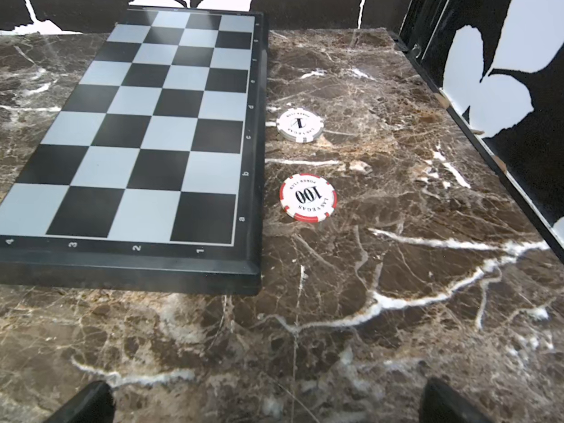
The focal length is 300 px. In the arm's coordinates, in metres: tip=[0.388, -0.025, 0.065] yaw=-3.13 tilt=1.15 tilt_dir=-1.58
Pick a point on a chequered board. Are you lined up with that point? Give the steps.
Chequered board: at (136, 131)
Where the gripper would land, going straight down: (256, 421)
Error right in the image ≈ -0.082 m
Error up in the image ≈ 0.147 m
Image right, in the arm's axes = (cos(yaw), sin(yaw)) = (cos(-3.13), sin(-3.13)) = (-1.000, -0.012)
Image up, in the arm's axes = (-sin(yaw), cos(yaw)) = (0.012, -1.000)
Move = error right · image right + error up · image up = -0.082 · (-1.000, -0.012) + 0.147 · (0.012, -1.000) = (0.084, -0.146) m
Goal = tip + move = (0.388, -0.025) + (0.084, -0.146) = (0.472, -0.171) m
Length of the move = √(0.084² + (-0.146)²) = 0.168 m
Lined up (within 0.02 m)? 0.168 ≥ 0.02, so no
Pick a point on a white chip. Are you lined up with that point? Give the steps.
White chip: at (300, 125)
Where the gripper would land, going straight down: (256, 421)
Error right in the image ≈ 0.033 m
Error up in the image ≈ 0.198 m
Image right, in the arm's axes = (cos(yaw), sin(yaw)) = (cos(-3.13), sin(-3.13)) = (-1.000, -0.012)
Image up, in the arm's axes = (-sin(yaw), cos(yaw)) = (0.012, -1.000)
Move = error right · image right + error up · image up = 0.033 · (-1.000, -0.012) + 0.198 · (0.012, -1.000) = (-0.031, -0.198) m
Goal = tip + move = (0.388, -0.025) + (-0.031, -0.198) = (0.357, -0.223) m
Length of the move = √((-0.031)² + (-0.198)²) = 0.200 m
Lined up (within 0.02 m)? 0.200 ≥ 0.02, so no
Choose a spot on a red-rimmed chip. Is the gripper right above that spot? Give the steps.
Red-rimmed chip: at (307, 197)
Where the gripper would land, going straight down: (256, 421)
Error right in the image ≈ 0.033 m
Error up in the image ≈ 0.125 m
Image right, in the arm's axes = (cos(yaw), sin(yaw)) = (cos(-3.13), sin(-3.13)) = (-1.000, -0.012)
Image up, in the arm's axes = (-sin(yaw), cos(yaw)) = (0.012, -1.000)
Move = error right · image right + error up · image up = 0.033 · (-1.000, -0.012) + 0.125 · (0.012, -1.000) = (-0.032, -0.125) m
Goal = tip + move = (0.388, -0.025) + (-0.032, -0.125) = (0.356, -0.150) m
Length of the move = √((-0.032)² + (-0.125)²) = 0.129 m
Lined up (within 0.02 m)? 0.129 ≥ 0.02, so no
